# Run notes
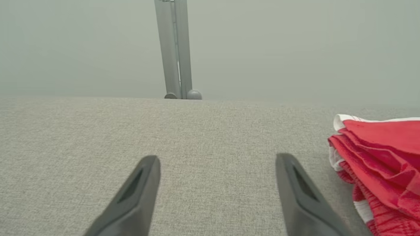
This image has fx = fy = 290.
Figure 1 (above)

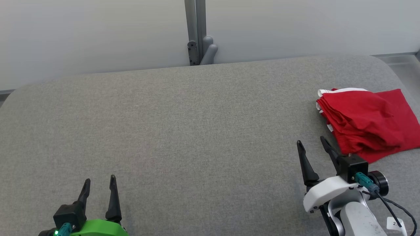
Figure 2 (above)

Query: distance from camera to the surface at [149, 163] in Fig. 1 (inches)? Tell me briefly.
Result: Estimated at 4.0 in.
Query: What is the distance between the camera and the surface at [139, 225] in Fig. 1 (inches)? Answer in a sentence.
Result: Its depth is about 3.2 in.
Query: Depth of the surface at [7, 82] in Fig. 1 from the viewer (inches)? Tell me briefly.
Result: Estimated at 33.4 in.
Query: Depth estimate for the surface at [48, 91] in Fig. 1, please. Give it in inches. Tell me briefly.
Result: About 33.2 in from the camera.
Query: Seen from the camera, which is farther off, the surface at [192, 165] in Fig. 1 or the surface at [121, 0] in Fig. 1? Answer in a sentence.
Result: It would be the surface at [121, 0] in Fig. 1.
